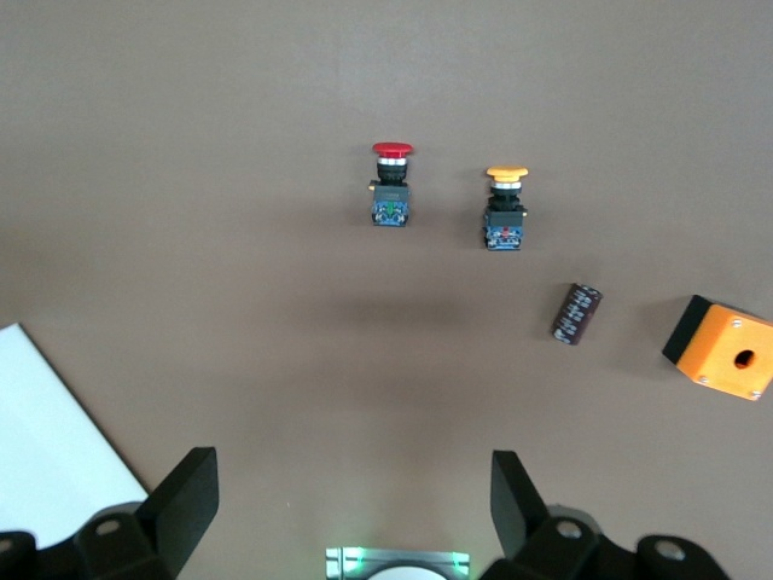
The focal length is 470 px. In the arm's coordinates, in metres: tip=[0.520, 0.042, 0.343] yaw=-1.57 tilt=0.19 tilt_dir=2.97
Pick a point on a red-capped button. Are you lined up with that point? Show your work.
Red-capped button: pixel (390, 150)
Where the gripper would land: (386, 249)
Offset right in the image ~ 0.006 m
Offset up in the image ~ 0.101 m
Image right, in the arm's axes = (cos(yaw), sin(yaw)) = (cos(-1.57), sin(-1.57)) = (0.001, -1.000)
Image up, in the arm's axes = (-sin(yaw), cos(yaw)) = (1.000, 0.001)
Move = offset right * image right + offset up * image up = 0.006 * (0.001, -1.000) + 0.101 * (1.000, 0.001) = (0.101, -0.006) m
Target = tip + move = (0.520, 0.042) + (0.101, -0.006) = (0.621, 0.036) m
Length of the move = sqrt(0.101**2 + (-0.006)**2) = 0.101 m
Lined up (within 0.02 m)? 0.101 >= 0.02, so no
